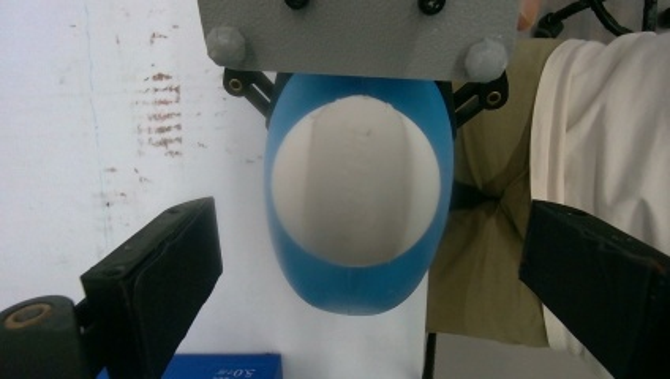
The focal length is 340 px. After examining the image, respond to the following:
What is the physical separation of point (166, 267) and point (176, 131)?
0.259m

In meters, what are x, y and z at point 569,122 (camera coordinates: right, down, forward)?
(0.241, -0.069, 0.351)

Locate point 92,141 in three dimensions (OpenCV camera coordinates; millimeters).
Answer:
(-215, -43, 301)

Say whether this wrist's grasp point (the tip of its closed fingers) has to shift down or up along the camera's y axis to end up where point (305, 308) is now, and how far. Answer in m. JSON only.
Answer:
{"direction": "down", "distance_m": 0.104}

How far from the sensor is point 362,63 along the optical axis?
0.079m

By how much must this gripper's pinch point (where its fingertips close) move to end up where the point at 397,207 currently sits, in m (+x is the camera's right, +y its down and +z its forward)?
(0.006, -0.003, -0.029)

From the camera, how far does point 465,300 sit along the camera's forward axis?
0.403 metres

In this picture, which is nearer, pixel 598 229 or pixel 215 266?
pixel 598 229

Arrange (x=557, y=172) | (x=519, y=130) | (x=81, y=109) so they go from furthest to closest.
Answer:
(x=519, y=130) > (x=557, y=172) > (x=81, y=109)

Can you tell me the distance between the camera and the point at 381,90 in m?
0.087

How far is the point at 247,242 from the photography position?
31.2 cm

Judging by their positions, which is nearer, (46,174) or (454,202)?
(46,174)

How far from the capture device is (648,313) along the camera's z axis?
61mm

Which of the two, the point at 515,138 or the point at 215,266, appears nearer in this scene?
the point at 215,266

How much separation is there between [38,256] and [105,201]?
0.280 ft

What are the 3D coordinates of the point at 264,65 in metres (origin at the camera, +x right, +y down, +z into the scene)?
(-0.017, -0.029, 0.081)

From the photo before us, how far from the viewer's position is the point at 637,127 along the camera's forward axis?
30.2 centimetres

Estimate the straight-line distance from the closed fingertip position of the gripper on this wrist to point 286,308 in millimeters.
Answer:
238

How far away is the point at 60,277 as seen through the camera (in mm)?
319

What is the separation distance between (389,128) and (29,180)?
0.367 meters

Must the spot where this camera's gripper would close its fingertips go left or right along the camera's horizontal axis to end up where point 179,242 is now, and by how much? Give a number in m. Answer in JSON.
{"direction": "left", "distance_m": 0.045}

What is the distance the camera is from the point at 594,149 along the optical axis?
325 mm

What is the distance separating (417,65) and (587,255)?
5.5cm

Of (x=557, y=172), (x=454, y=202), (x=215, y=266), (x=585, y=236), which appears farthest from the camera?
(x=454, y=202)

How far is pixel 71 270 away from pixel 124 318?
334mm

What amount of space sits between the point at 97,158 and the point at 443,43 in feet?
1.075

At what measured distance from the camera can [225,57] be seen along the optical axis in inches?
3.08
